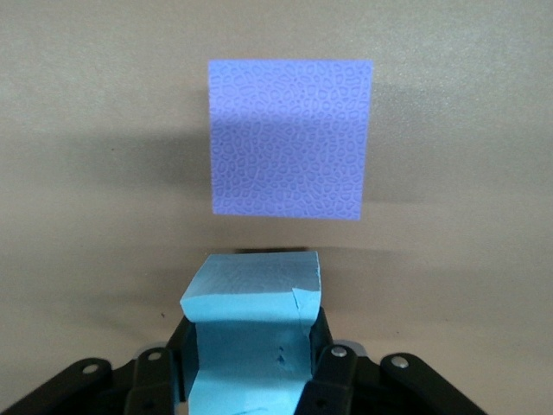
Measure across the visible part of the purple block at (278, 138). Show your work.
True span ≈ 5.9 cm
Endpoints: (211, 138), (366, 140)
Span in the image = √((366 − 211)² + (140 − 138)²) = 155 px
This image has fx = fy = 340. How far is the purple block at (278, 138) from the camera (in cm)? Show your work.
Distance = focal length × true span ÷ span in the image = 340 × 5.9 ÷ 155 = 12.9 cm
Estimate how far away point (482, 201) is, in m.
0.180
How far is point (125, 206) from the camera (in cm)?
20.2
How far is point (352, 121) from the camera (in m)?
0.122
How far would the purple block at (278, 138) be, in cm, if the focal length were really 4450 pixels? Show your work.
Distance = focal length × true span ÷ span in the image = 4450 × 5.9 ÷ 155 = 169.4 cm
